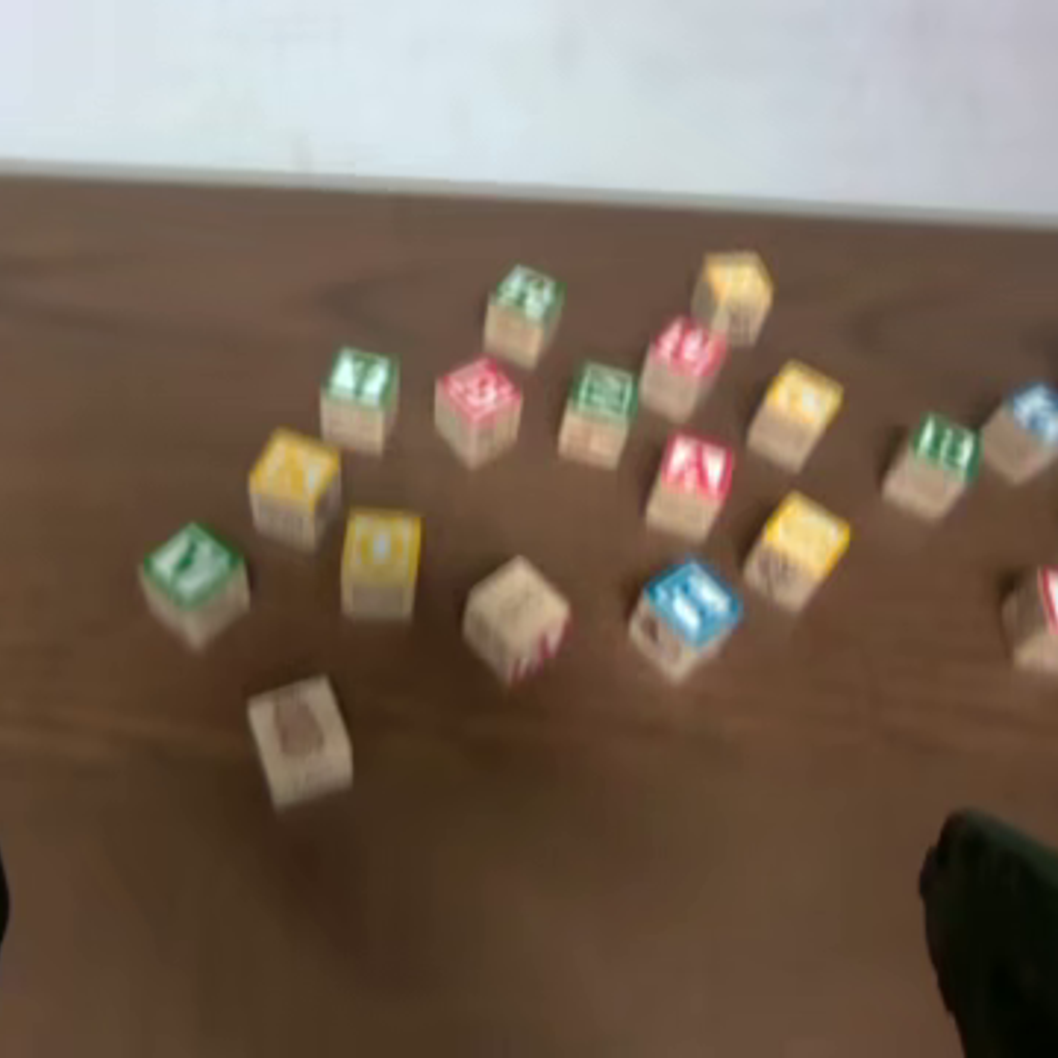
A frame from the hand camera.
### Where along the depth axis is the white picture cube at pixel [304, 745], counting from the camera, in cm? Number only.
33.6

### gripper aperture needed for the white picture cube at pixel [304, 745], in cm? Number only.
3.1

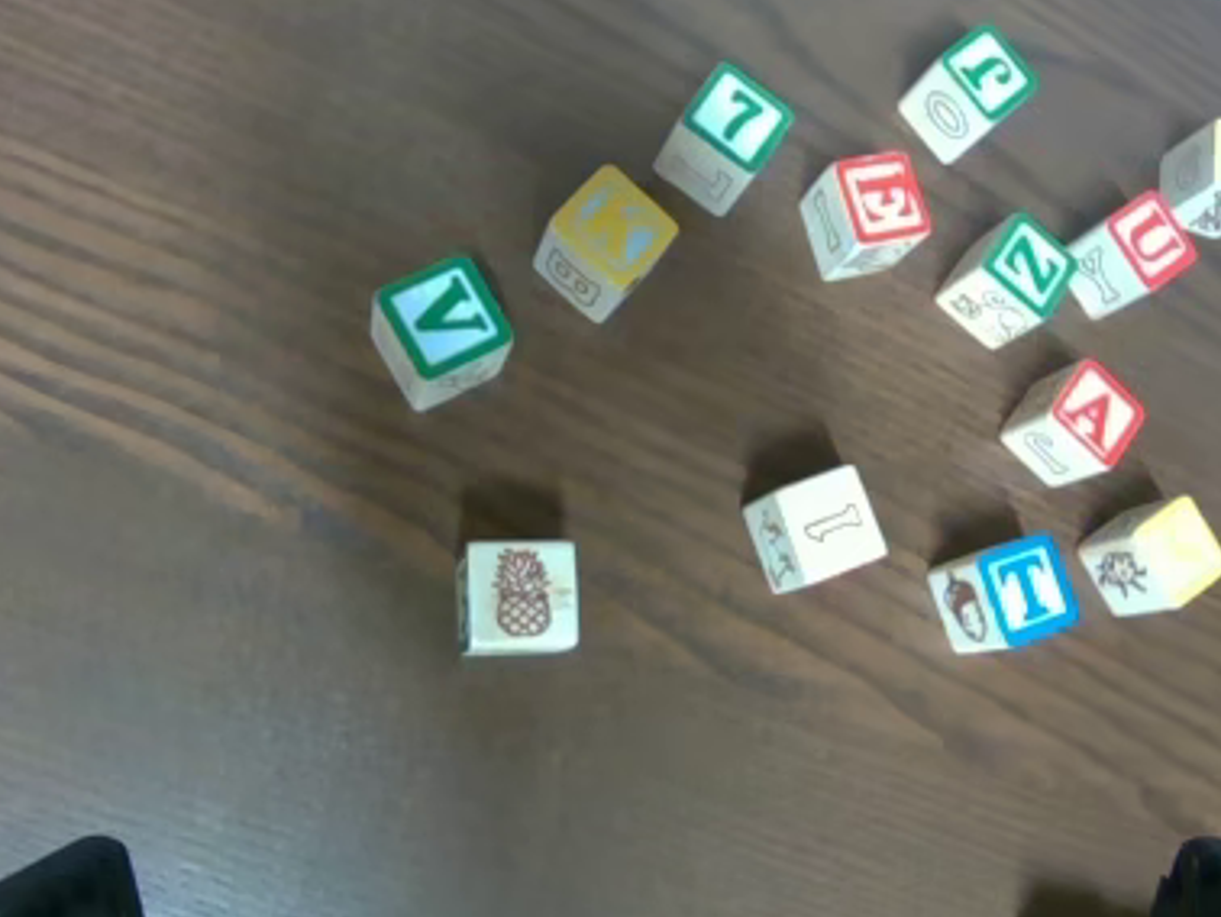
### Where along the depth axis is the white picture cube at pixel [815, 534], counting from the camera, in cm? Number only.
31.8

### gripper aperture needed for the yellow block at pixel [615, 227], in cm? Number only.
3.1

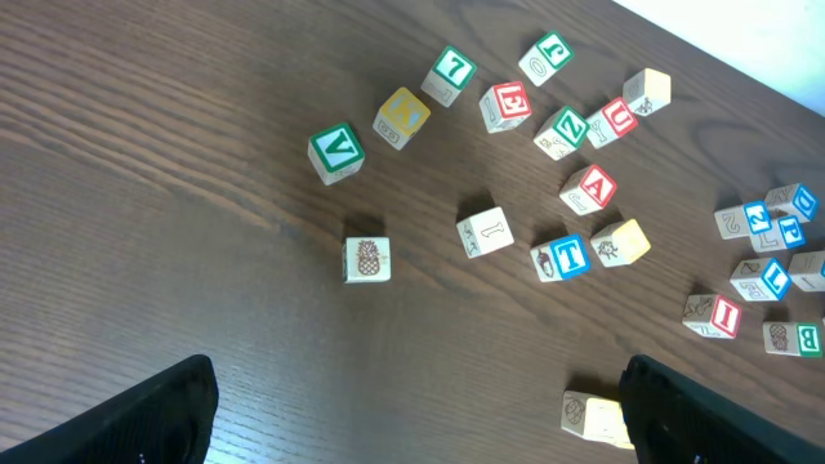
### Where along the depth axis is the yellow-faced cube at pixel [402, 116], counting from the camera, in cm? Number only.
31.6

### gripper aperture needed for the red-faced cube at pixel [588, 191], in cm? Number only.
3.9

